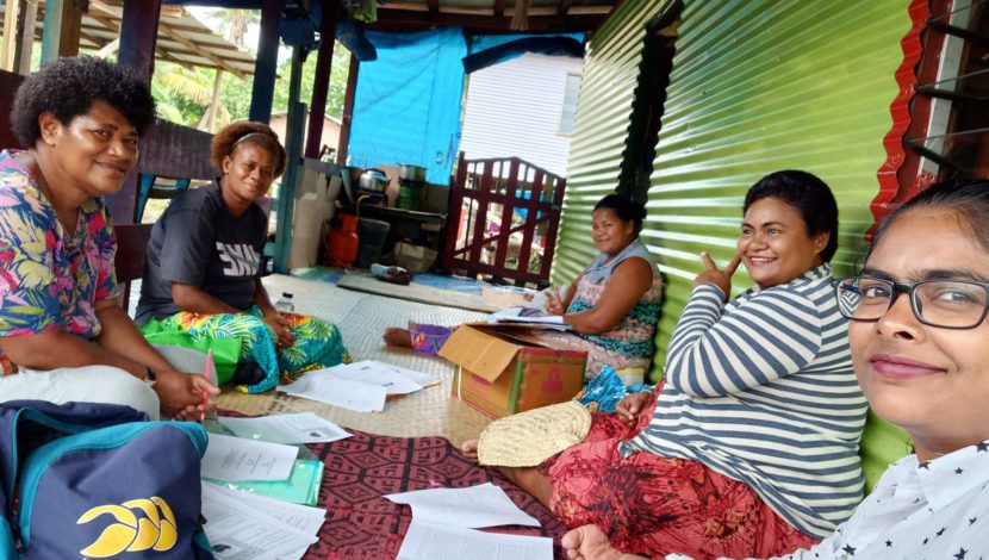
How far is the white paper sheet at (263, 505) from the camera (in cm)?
178.0
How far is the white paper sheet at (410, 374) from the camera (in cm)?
350.6
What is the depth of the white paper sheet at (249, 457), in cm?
199.4
